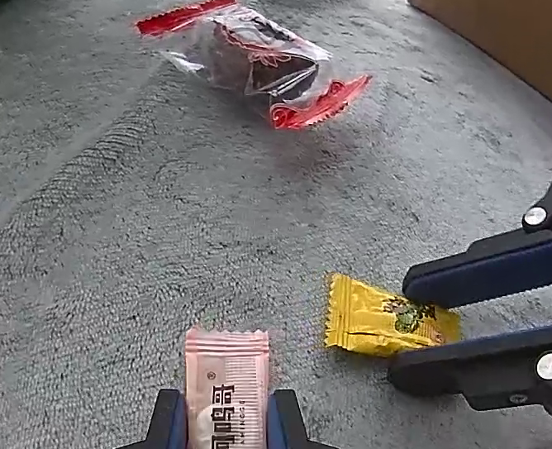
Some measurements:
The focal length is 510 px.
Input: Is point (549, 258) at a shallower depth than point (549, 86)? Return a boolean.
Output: true
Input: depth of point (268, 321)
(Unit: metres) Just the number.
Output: 0.141
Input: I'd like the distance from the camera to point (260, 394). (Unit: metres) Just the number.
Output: 0.121
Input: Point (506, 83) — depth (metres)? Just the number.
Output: 0.272
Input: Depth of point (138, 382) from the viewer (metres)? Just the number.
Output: 0.121
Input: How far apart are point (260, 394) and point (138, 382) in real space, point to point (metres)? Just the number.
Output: 0.031
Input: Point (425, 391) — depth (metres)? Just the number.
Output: 0.136
